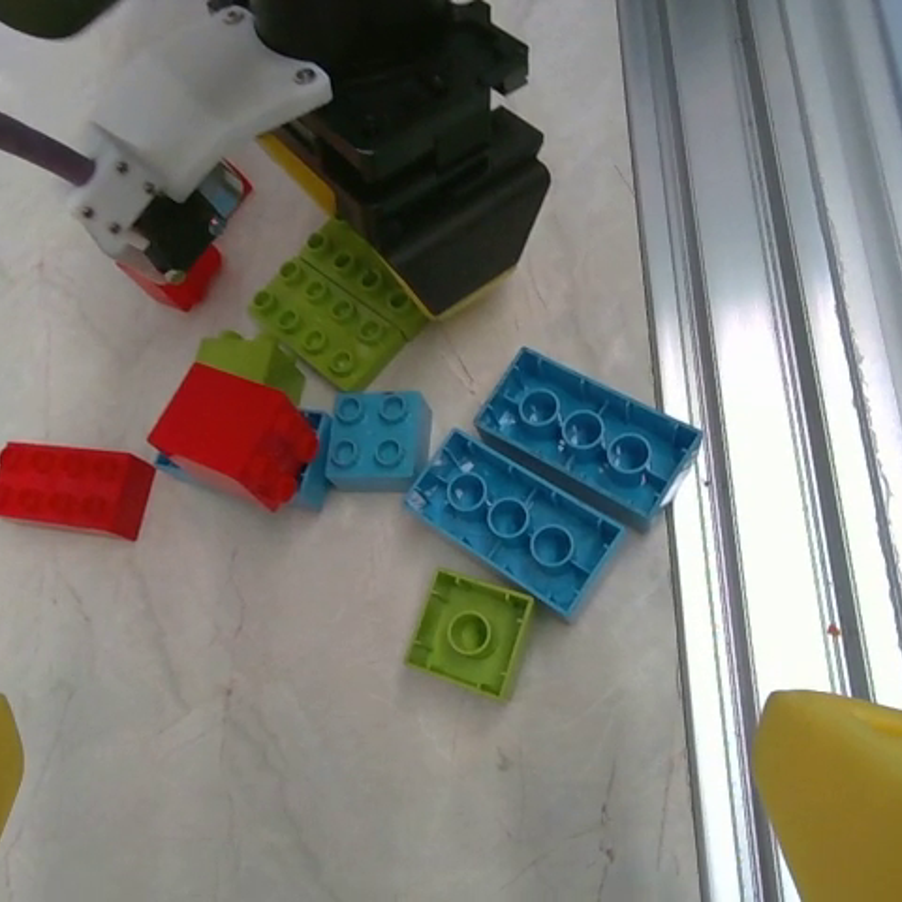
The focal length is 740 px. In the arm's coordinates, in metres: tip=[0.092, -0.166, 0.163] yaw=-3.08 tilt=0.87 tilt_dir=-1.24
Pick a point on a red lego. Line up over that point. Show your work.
Red lego: at (83, 489)
Going straight down, the gripper lands at: (532, 736)
Gap right in the picture ≈ -0.164 m
Gap up in the picture ≈ 0.091 m
Picture right, in the arm's axes = (cos(yaw), sin(yaw)) = (cos(-3.08), sin(-3.08)) = (-0.998, -0.062)
Picture up, in the arm's axes = (-sin(yaw), cos(yaw)) = (0.062, -0.998)
Move = gap right × picture right + gap up × picture up = -0.164 × (-0.998, -0.062) + 0.091 × (0.062, -0.998) = (0.169, -0.081) m
Goal = tip + move = (0.092, -0.166) + (0.169, -0.081) = (0.261, -0.247) m
Distance to move = √(0.169² + (-0.081)²) = 0.187 m
Lined up before moving (within 0.02 m)? 0.187 ≥ 0.02, so no
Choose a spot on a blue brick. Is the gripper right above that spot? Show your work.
Blue brick: at (534, 534)
Going straight down, the gripper lands at: (532, 736)
Gap right in the picture ≈ 0.008 m
Gap up in the picture ≈ 0.058 m
Picture right, in the arm's axes = (cos(yaw), sin(yaw)) = (cos(-3.08), sin(-3.08)) = (-0.998, -0.062)
Picture up, in the arm's axes = (-sin(yaw), cos(yaw)) = (0.062, -0.998)
Move = gap right × picture right + gap up × picture up = 0.008 × (-0.998, -0.062) + 0.058 × (0.062, -0.998) = (-0.004, -0.058) m
Goal = tip + move = (0.092, -0.166) + (-0.004, -0.058) = (0.088, -0.224) m
Distance to move = √((-0.004)² + (-0.058)²) = 0.058 m
Lined up (within 0.02 m)? 0.058 ≥ 0.02, so no
